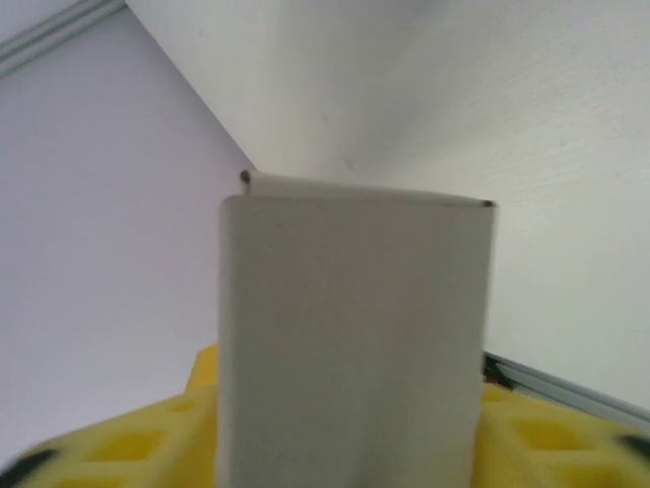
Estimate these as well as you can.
Measured from the camera, the farther of the spot at pixel (304, 293) and the spot at pixel (23, 357) is the spot at pixel (23, 357).
The camera's distance to the spot at pixel (29, 358) is greater than its distance to the spot at pixel (577, 157) by 45.1cm.
Between the spot at pixel (456, 98) and the spot at pixel (348, 173), the one that lies farther from the camera is the spot at pixel (348, 173).
Measured point to point, the spot at pixel (577, 157) and the spot at pixel (304, 293) are 18.8cm apart.
From where the picture was taken, the spot at pixel (51, 460) is about 6.1cm away.
The segment joining the spot at pixel (456, 98) and the spot at pixel (348, 173) has a length of 20.2cm.
